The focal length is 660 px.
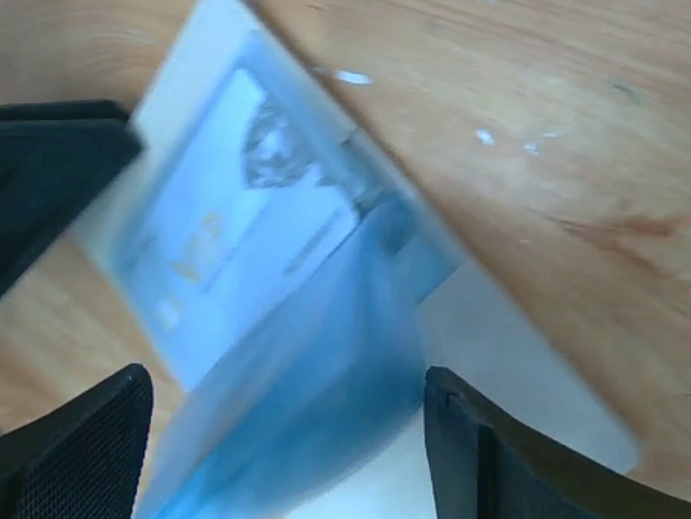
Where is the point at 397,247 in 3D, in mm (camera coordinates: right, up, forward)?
(13, 3, 168)

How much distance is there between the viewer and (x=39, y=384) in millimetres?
277

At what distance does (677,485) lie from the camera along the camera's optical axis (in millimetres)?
145

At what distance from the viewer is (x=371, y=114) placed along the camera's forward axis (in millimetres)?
170

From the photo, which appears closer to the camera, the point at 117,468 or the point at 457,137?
the point at 117,468

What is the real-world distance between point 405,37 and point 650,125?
0.059 metres

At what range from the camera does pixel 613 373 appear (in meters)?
0.149

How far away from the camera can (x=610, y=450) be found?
0.151m

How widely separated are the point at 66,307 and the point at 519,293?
0.180 meters

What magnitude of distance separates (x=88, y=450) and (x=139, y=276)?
121 millimetres

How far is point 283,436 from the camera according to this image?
140 millimetres

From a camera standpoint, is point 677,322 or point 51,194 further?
point 51,194

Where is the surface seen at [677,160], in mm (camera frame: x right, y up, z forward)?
(66, 19, 136)

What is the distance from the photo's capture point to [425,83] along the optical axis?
0.161 metres

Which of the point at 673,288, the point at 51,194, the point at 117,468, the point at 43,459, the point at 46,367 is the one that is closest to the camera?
the point at 43,459

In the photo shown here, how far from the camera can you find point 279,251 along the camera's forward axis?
18.2cm

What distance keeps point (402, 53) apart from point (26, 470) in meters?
0.124

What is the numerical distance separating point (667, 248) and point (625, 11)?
4.8 cm

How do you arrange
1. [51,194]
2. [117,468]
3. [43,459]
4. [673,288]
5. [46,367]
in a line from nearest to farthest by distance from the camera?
[43,459], [117,468], [673,288], [51,194], [46,367]

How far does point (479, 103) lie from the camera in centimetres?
15.5

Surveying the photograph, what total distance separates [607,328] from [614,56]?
57mm

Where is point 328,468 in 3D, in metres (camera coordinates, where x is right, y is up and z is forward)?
(-0.004, -0.048, 0.149)

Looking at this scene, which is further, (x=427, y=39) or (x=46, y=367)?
(x=46, y=367)
